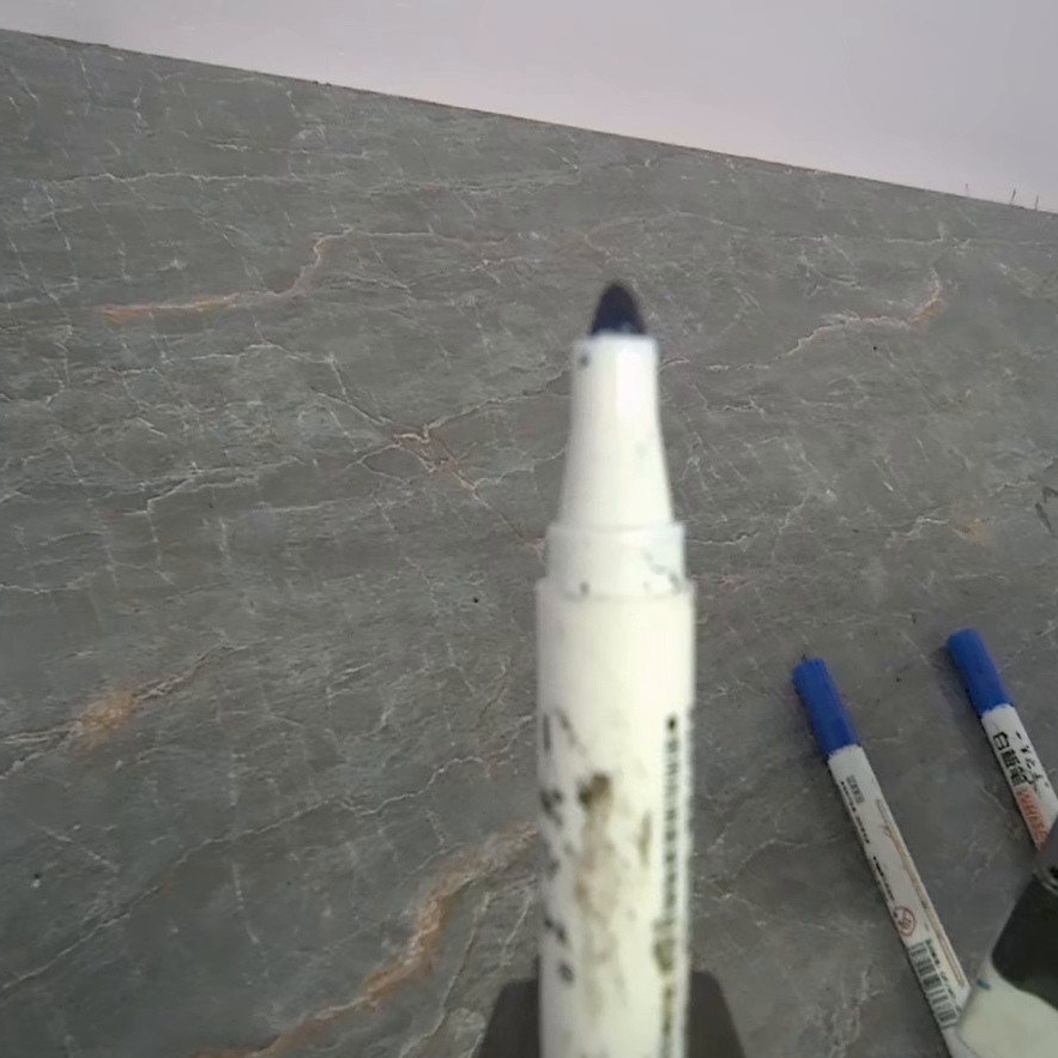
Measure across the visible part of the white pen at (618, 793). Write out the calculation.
Real size ≈ 1.2 cm
Edge pixels: (540, 793), (689, 793)
Size in the image = 689 − 540 = 149 px
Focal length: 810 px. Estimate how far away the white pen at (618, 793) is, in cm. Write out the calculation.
Depth = focal length × real size / size in the image = 810 × 1.2 / 149 = 6.5 cm
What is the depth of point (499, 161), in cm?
46.4
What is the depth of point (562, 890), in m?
0.064
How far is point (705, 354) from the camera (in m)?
0.422
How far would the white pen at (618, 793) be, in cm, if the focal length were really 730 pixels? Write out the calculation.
Depth = focal length × real size / size in the image = 730 × 1.2 / 149 = 5.9 cm
